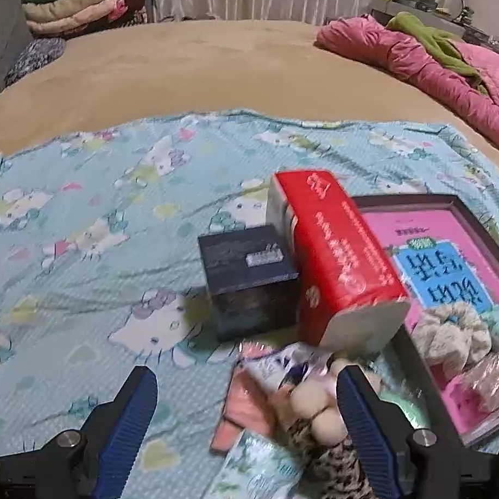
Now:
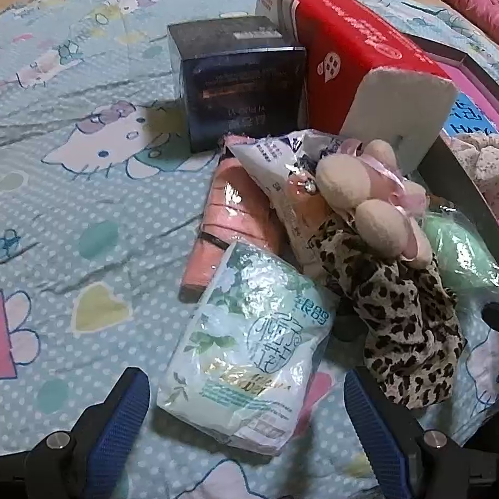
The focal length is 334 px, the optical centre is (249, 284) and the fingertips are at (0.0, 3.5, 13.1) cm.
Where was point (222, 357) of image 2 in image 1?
[233, 496]
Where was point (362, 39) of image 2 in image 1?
[337, 274]
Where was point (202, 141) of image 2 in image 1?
[226, 333]
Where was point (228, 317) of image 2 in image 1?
[237, 475]
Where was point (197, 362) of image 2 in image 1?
[219, 498]
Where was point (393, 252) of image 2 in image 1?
[333, 444]
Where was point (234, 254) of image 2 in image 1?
[242, 438]
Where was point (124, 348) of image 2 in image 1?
[175, 481]
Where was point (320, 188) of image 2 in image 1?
[293, 406]
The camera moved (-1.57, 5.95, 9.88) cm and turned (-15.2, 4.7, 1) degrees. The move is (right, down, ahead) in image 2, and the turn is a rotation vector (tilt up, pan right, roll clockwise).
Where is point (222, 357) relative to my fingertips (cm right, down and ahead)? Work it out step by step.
Same point in image 1: (233, 496)
Lens distortion: too large to triangulate
Estimated depth ≈ 11.9 cm
Right of the camera = (x − centre x) × depth ÷ focal length = (222 − 249) × 11.9 ÷ 334 = -1.0 cm
Down from the camera = (y − centre y) × depth ÷ focal length = (357 − 284) × 11.9 ÷ 334 = 2.6 cm
Offset = (right, down, depth) − fingertips = (-1.0, 2.6, 11.9) − (0.0, 3.5, 13.1) = (-1.0, -0.9, -1.2) cm
Between the fingers? maybe
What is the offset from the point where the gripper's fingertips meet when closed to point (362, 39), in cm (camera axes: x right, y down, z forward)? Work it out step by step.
Same point in image 1: (337, 274)
Lens distortion: too large to triangulate
Estimated depth ≈ 13.6 cm
Right of the camera ≈ 6.1 cm
Down from the camera ≈ -13.2 cm
Offset = (right, down, depth) − fingertips = (6.1, -13.2, 13.6) − (0.0, 3.5, 13.1) = (6.1, -16.7, 0.5) cm
Between the fingers? no
